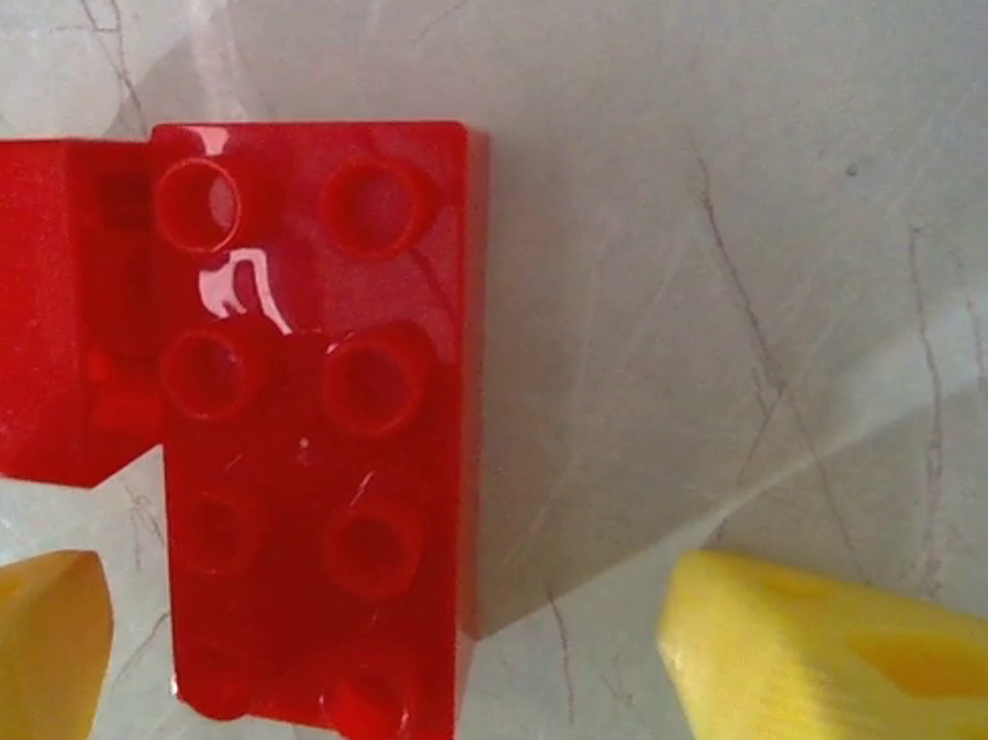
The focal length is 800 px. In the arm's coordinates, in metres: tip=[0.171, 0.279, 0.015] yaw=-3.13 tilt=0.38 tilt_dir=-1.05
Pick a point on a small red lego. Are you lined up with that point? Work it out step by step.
Small red lego: pixel (251, 297)
Where the gripper would land: (391, 592)
Error right in the picture ≈ -0.010 m
Error up in the picture ≈ 0.037 m
Picture right, in the arm's axes = (cos(yaw), sin(yaw)) = (cos(-3.13), sin(-3.13)) = (-1.000, -0.012)
Picture up, in the arm's axes = (-sin(yaw), cos(yaw)) = (0.012, -1.000)
Move = error right * picture right + error up * picture up = -0.010 * (-1.000, -0.012) + 0.037 * (0.012, -1.000) = (0.010, -0.037) m
New position = tip + move = (0.171, 0.279) + (0.010, -0.037) = (0.181, 0.242) m
Length of the move = sqrt(0.010^2 + (-0.037)^2) = 0.038 m
Lined up (within 0.02 m)? 0.038 >= 0.02, so no
